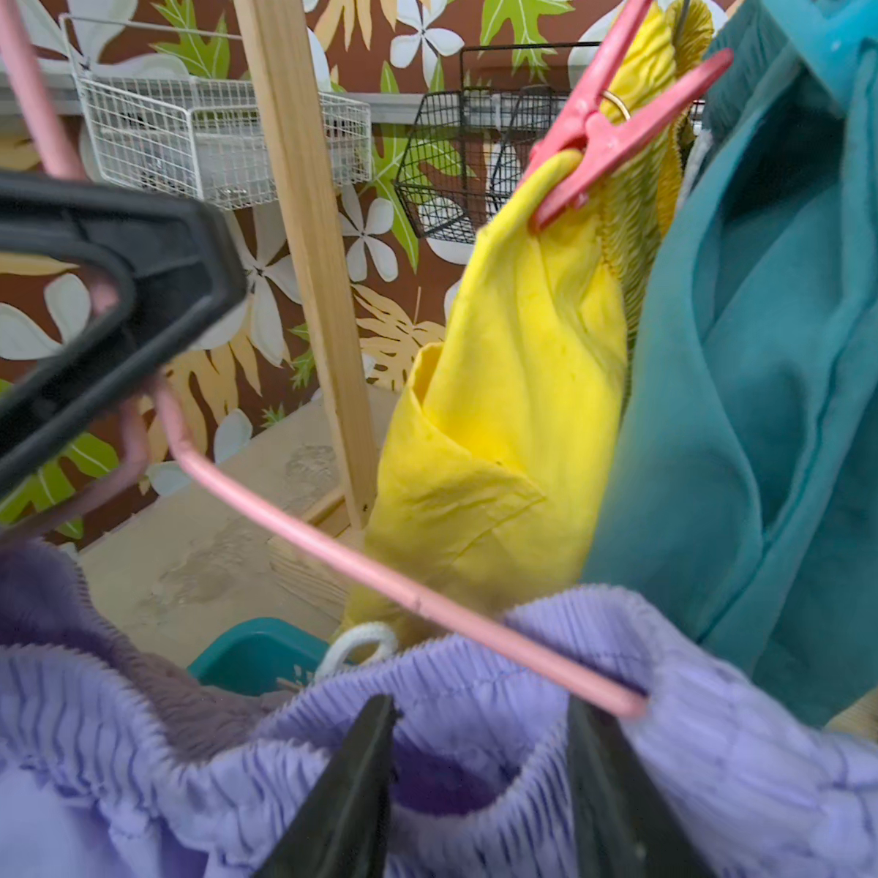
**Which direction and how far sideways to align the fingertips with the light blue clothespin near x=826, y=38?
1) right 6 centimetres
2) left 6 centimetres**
1

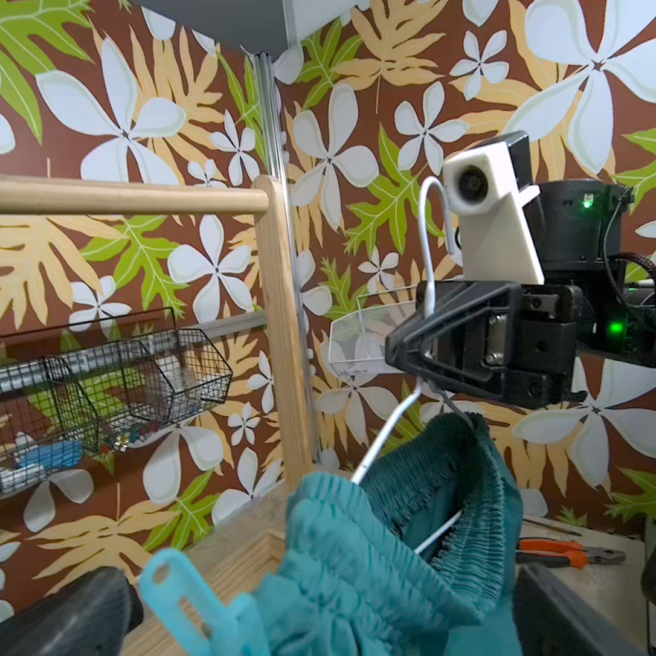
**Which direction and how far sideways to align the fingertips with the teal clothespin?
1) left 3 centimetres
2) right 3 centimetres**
1

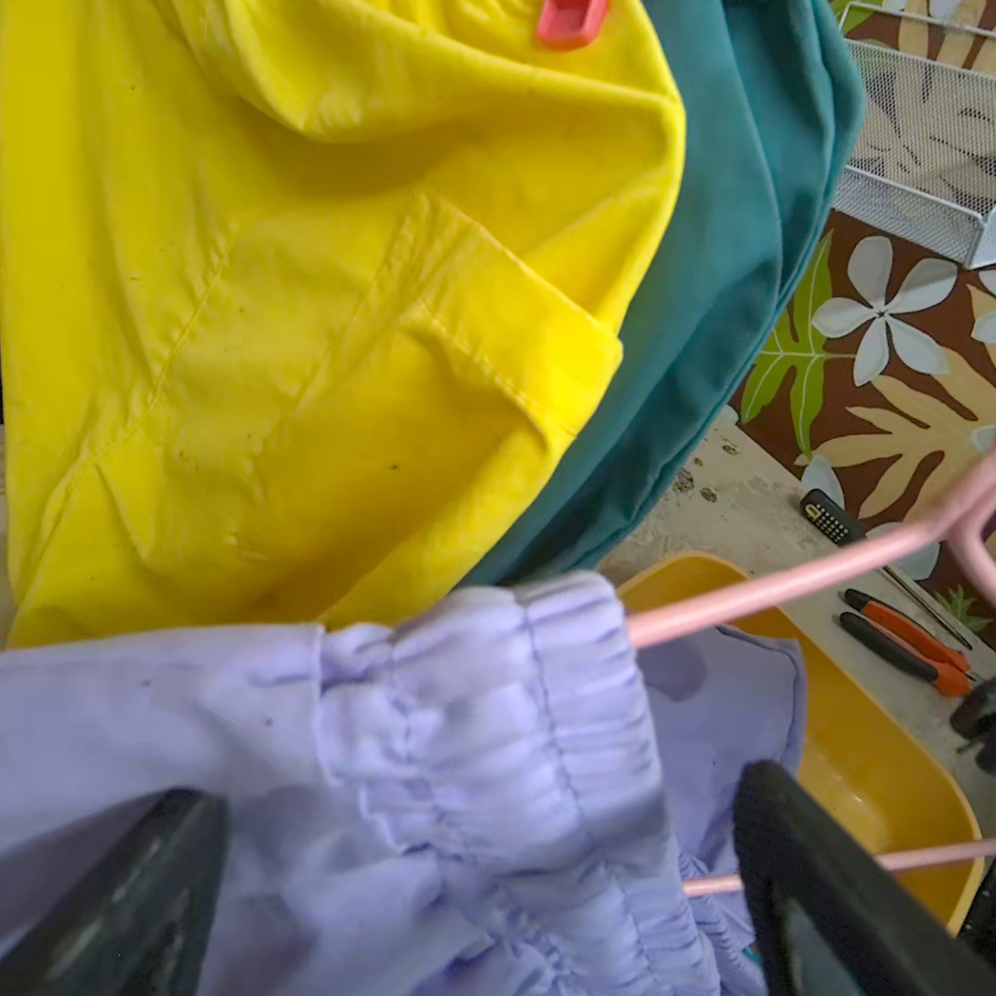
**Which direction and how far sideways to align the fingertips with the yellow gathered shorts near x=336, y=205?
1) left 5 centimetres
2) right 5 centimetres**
1

